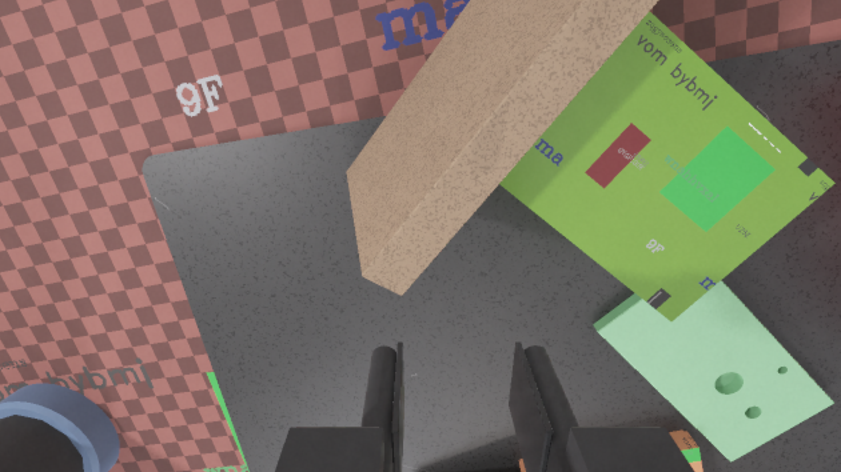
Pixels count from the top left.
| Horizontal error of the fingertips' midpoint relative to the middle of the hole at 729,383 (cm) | 18.8 |
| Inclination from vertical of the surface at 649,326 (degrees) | 90 |
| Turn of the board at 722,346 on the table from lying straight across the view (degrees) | 44 |
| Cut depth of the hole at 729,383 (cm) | 0.7 |
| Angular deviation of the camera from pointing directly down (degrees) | 19 |
